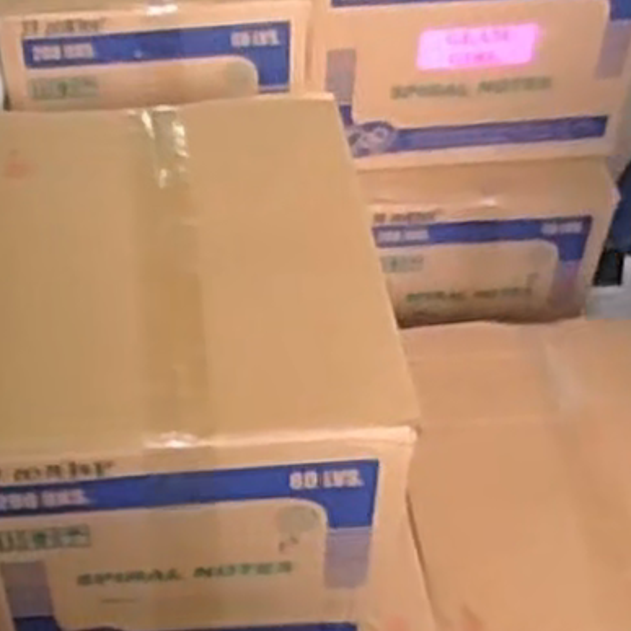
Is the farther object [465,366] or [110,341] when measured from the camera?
[465,366]

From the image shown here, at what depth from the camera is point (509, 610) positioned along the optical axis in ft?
3.423

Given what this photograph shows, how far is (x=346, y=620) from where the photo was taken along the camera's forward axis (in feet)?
3.151

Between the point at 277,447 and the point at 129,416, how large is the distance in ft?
0.350

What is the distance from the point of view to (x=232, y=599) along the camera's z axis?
912 mm

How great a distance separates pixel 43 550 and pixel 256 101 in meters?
0.467

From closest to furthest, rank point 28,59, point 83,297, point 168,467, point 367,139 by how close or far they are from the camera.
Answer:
point 168,467, point 83,297, point 28,59, point 367,139

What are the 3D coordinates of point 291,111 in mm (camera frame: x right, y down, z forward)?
(-23, -185, 1068)

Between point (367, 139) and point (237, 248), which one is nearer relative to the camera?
point (237, 248)

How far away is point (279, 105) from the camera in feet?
3.534

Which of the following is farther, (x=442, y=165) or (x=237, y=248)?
(x=442, y=165)

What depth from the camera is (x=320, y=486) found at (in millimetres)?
830

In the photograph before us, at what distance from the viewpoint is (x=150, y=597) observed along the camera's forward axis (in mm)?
901

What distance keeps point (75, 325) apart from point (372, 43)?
650mm

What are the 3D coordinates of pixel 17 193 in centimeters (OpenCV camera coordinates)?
(-25.6, -10.5, 98.0)

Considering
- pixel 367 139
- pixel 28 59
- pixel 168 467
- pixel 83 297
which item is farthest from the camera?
pixel 367 139

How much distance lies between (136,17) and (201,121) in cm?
21.6

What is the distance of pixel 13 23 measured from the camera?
1183 mm

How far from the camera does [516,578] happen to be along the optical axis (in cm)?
107.2

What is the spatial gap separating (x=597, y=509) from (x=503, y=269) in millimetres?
481

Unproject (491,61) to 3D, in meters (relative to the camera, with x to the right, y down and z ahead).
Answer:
(0.206, -0.300, 1.416)

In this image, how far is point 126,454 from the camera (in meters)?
0.787

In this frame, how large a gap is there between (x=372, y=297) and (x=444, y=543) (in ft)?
1.003
